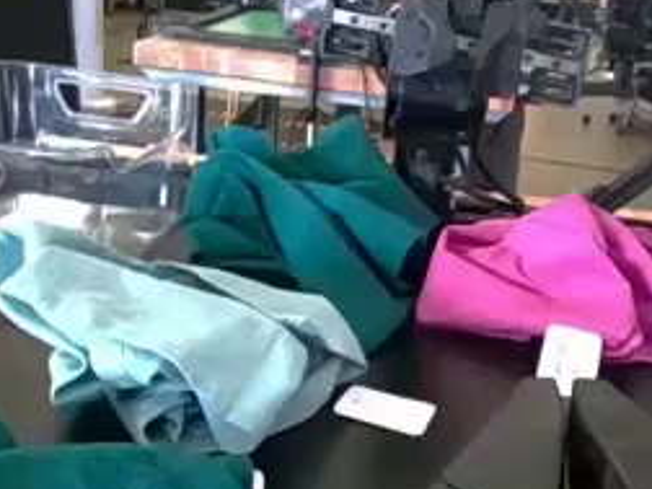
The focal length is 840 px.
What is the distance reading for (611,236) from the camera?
566 millimetres

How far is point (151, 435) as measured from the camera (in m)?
0.396

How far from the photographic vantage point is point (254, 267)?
0.541 m

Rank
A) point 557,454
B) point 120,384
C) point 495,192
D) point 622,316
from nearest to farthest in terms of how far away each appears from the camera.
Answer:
point 557,454, point 120,384, point 622,316, point 495,192

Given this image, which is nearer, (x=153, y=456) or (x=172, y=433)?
(x=153, y=456)

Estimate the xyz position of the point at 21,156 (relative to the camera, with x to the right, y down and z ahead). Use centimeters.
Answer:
(-17.6, -5.2, 54.5)

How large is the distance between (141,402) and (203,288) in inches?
3.43

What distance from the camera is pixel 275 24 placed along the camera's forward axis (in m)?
2.233

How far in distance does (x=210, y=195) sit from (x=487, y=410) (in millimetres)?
253

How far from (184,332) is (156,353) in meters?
0.022

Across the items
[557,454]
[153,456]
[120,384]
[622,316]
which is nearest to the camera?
[557,454]

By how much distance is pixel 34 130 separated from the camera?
75.8 centimetres

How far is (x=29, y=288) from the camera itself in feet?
1.271

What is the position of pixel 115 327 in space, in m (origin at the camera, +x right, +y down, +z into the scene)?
(-0.088, 0.036, 0.383)

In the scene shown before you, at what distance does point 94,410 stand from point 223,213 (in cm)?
18.6

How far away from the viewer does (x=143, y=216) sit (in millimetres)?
655

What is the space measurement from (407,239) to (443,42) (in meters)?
0.132

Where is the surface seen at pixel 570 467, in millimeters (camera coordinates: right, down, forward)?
(26, 24, 87)

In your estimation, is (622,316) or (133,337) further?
(622,316)

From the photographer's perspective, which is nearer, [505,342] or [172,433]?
[172,433]

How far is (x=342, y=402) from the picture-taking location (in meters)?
0.462

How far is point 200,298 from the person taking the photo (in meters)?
0.415

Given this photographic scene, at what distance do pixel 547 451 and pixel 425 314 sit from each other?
48.4 centimetres
